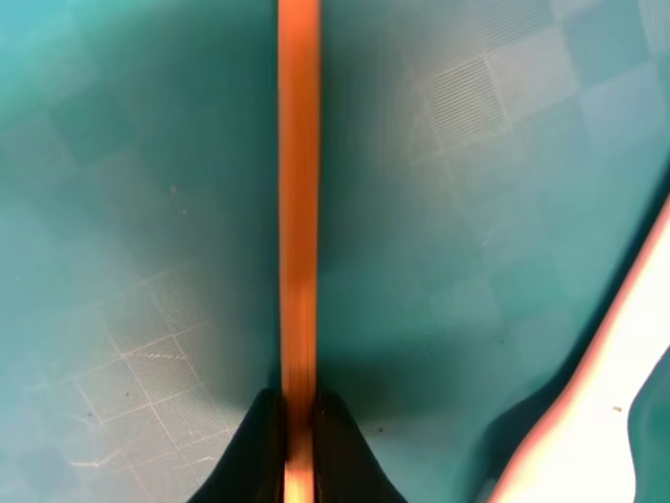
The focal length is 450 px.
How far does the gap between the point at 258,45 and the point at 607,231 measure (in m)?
0.073

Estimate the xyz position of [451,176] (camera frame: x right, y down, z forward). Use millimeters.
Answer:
(21, -14, 86)

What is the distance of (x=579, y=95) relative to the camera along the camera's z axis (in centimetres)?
8.3

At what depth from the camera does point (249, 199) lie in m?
0.085

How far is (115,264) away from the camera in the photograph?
8.8cm

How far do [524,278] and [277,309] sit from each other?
0.049 m

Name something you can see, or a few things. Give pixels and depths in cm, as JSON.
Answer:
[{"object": "thin orange carrot stick", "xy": [300, 166], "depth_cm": 8.3}, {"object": "white plastic fork", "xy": [637, 336], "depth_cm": 9.1}]

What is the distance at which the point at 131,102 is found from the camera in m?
0.080

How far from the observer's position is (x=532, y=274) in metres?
0.091

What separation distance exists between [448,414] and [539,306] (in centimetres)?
2.9

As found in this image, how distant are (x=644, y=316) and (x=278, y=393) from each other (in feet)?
0.238

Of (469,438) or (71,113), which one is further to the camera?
(469,438)

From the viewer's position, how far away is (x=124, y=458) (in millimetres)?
99

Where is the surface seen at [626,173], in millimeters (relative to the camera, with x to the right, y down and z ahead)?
(53, -14, 87)

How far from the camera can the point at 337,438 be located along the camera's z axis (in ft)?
0.235

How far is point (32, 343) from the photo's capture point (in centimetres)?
9.1
